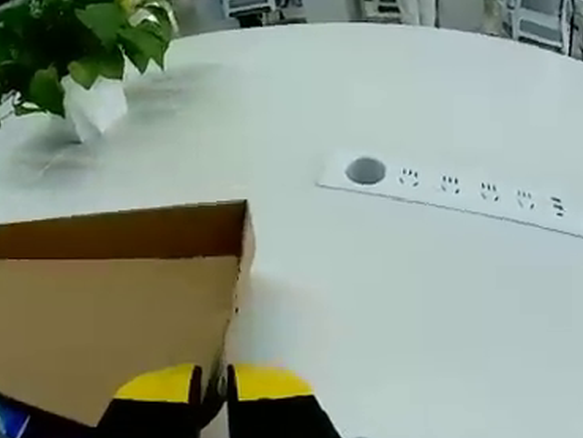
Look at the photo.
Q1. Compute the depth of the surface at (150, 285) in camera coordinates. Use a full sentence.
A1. In camera coordinates, the surface at (150, 285) has a depth of 20.7cm.

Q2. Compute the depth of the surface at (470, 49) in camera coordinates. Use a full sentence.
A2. In camera coordinates, the surface at (470, 49) has a depth of 53.5cm.

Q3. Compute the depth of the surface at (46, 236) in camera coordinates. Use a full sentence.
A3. In camera coordinates, the surface at (46, 236) has a depth of 24.0cm.

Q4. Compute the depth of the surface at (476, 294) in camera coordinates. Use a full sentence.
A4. In camera coordinates, the surface at (476, 294) has a depth of 21.6cm.

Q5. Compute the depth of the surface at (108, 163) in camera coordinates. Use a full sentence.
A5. In camera coordinates, the surface at (108, 163) has a depth of 41.2cm.

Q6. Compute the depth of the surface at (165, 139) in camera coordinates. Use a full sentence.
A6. In camera coordinates, the surface at (165, 139) has a depth of 43.0cm.

